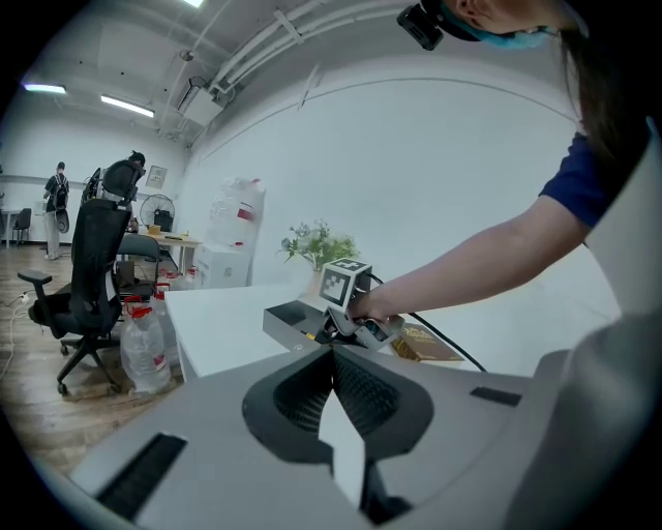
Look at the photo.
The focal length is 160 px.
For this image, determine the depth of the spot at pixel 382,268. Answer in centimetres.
It's about 65.0 cm away.
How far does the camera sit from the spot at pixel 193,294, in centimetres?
Roughly 39.9 cm from the viewpoint.
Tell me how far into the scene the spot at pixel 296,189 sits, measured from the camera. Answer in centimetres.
I'd estimate 88.1 cm.
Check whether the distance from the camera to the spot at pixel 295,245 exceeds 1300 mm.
no
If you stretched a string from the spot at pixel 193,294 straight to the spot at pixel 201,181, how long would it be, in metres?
I get 2.571 m.
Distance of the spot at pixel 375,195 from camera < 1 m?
yes
